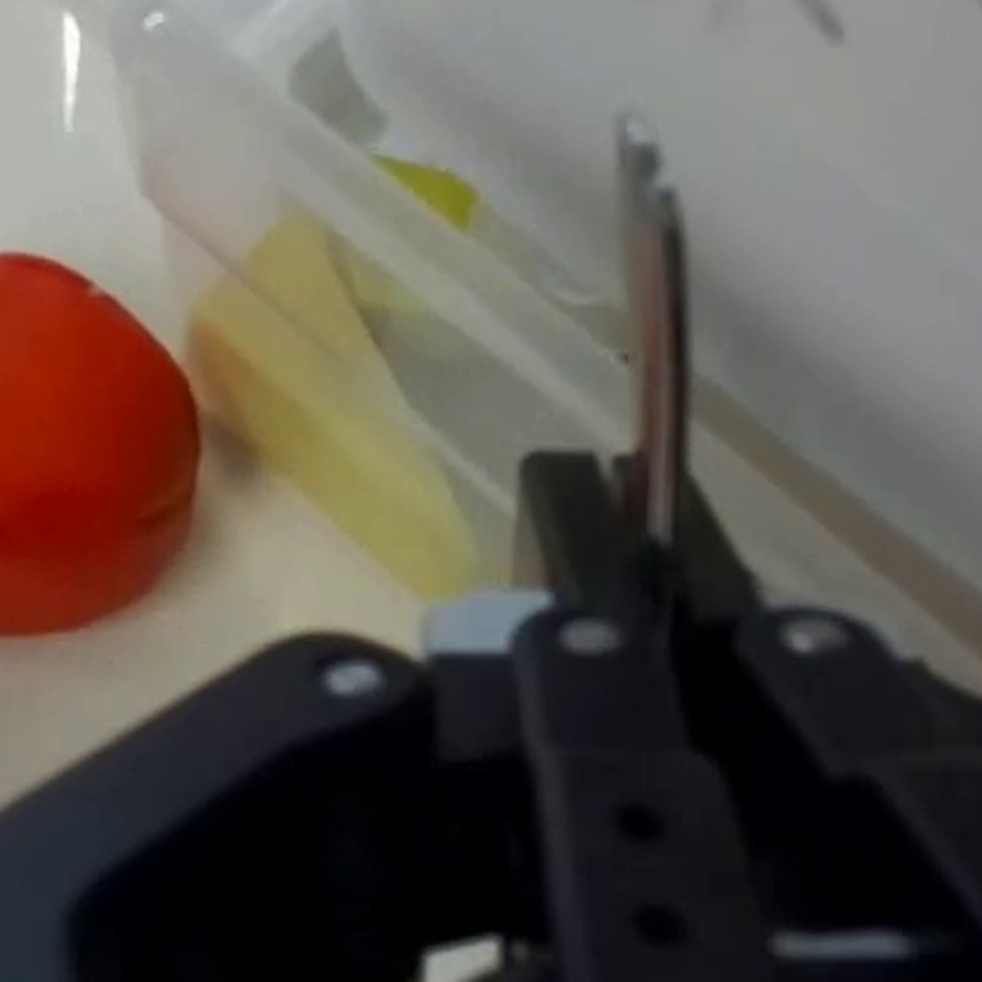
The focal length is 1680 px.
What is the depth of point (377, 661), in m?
0.122
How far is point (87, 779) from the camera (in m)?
0.108
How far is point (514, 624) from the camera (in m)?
0.133
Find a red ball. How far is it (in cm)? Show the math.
Position in the image: (1, 446)
Endpoints: (2, 252), (2, 636)
Size in pixels = 636 − 252 = 384 px
Real size ≈ 5.8 cm
Distance = focal length × real size / size in pixels = 1680 × 5.8 / 384 = 25.4 cm
